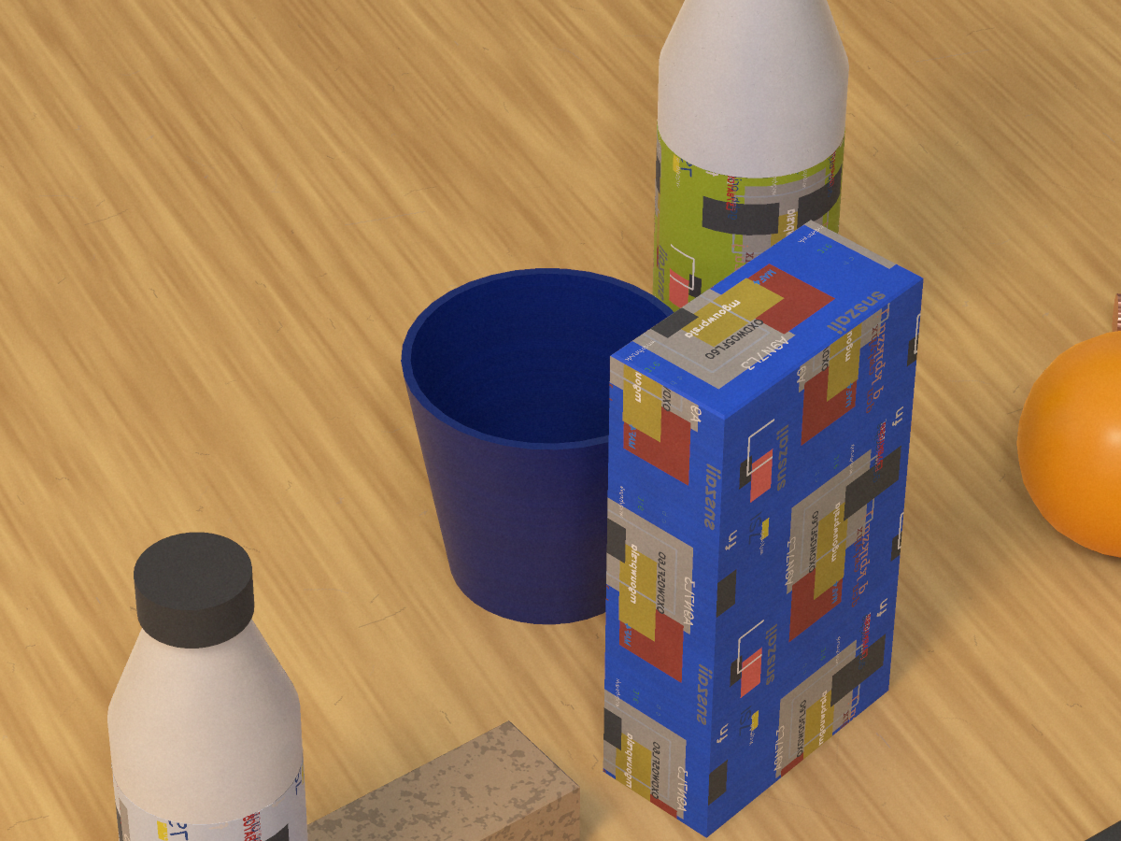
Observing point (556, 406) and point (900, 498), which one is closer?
point (900, 498)

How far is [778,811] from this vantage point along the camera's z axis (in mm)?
1083

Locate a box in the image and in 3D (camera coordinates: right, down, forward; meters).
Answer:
(756,521), at (0.054, 0.028, 1.011)

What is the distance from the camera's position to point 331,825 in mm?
1041

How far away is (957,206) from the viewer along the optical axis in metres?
1.323

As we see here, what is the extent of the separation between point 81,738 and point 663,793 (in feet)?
0.588

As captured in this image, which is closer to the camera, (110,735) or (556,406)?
(110,735)

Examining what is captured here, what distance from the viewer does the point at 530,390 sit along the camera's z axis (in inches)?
46.12

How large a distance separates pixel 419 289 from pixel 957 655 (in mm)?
257

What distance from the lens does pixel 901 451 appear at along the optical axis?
105.9 cm

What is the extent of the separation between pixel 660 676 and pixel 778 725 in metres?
0.047

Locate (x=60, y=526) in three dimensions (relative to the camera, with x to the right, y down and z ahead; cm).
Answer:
(-16.3, 3.5, 118.2)

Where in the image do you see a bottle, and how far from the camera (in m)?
(204, 706), 0.926 m

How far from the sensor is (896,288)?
40.05 inches

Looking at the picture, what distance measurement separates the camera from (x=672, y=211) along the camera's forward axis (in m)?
1.162

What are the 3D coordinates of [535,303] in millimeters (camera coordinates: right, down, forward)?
(-8, -37, 1156)

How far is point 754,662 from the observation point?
1047 mm

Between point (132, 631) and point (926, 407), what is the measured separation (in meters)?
0.283

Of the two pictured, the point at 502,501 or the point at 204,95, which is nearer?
the point at 502,501
